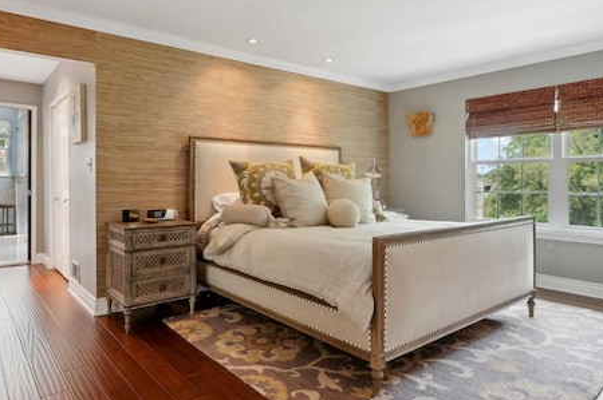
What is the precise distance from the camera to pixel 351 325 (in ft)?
7.34

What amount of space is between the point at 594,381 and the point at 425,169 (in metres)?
3.40

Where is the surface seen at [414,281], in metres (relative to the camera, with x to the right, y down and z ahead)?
(0.63, 0.45, 2.34)

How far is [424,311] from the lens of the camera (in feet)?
7.96

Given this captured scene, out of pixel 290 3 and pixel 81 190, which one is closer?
pixel 290 3

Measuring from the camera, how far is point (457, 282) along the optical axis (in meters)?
2.69

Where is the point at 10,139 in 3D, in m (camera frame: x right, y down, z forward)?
(-5.87, -1.22, 7.52)

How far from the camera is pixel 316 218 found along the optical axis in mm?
3462

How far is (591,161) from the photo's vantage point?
429 centimetres

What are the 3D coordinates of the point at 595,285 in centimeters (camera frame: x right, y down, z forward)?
(284, 82, 422)

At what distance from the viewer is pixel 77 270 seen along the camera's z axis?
12.3 feet

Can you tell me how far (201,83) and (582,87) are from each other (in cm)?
378

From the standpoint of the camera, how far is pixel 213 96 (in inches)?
155

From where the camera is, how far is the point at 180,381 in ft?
7.32

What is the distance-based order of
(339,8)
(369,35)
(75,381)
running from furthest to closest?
(369,35) → (339,8) → (75,381)

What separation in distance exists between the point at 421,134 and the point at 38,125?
5.09 metres

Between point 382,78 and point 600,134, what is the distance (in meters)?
2.42

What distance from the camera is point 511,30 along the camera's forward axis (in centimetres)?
373

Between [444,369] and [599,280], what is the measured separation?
8.71 feet

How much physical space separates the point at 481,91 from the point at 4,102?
5870 millimetres

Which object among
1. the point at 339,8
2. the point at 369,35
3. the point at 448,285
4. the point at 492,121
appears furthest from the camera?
the point at 492,121

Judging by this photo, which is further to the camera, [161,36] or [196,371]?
[161,36]

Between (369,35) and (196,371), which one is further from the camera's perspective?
(369,35)
